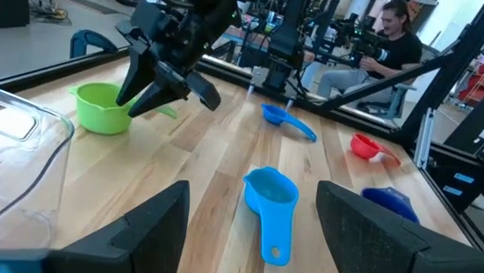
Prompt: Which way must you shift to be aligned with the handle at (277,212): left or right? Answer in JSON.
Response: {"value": "right"}

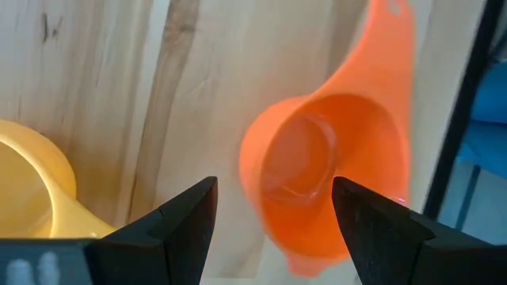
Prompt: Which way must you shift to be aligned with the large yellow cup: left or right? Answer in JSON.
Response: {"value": "left"}

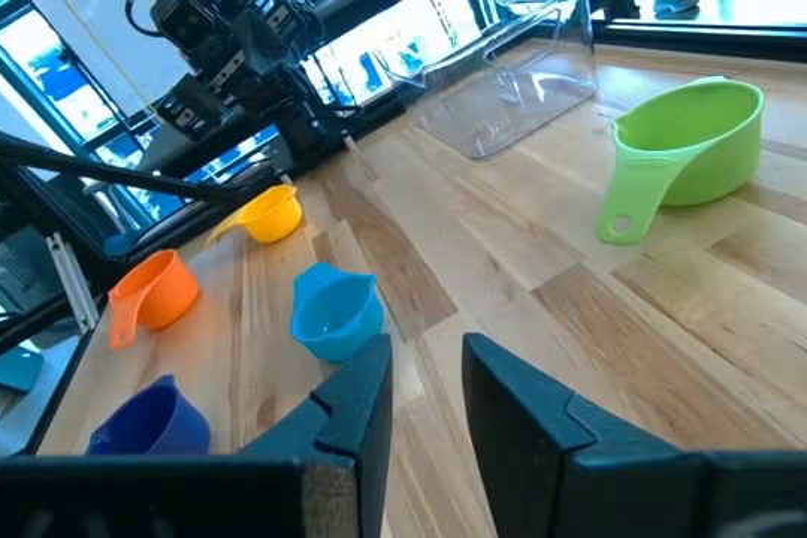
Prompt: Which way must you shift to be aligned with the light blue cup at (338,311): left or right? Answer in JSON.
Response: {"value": "left"}

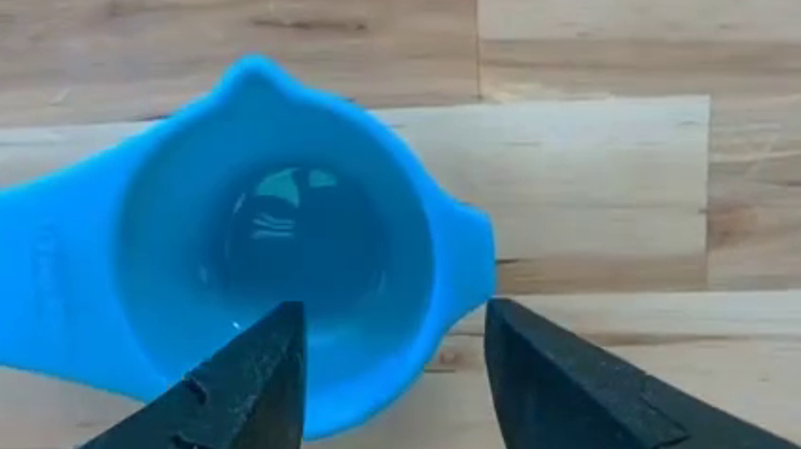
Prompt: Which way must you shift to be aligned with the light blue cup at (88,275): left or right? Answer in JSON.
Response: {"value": "left"}

